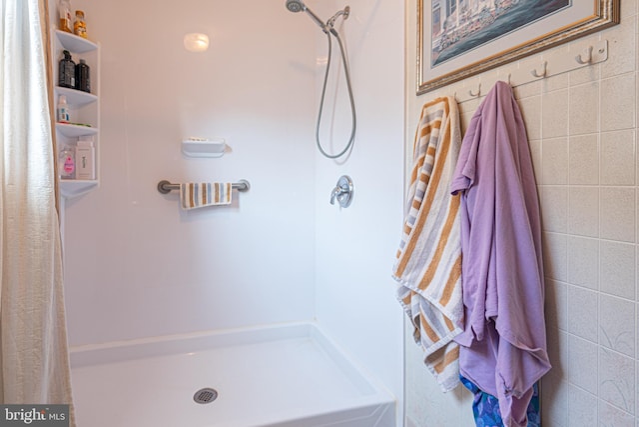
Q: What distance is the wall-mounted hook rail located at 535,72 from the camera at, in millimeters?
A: approximately 1059 mm
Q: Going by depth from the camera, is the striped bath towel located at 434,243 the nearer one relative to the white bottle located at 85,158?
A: yes
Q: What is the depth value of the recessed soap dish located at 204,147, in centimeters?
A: approximately 210.7 cm
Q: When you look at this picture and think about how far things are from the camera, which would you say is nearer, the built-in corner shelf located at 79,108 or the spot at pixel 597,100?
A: the spot at pixel 597,100
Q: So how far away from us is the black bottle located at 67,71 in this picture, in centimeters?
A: approximately 179.5 cm
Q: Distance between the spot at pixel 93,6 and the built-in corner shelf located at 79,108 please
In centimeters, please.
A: approximately 48.2 cm
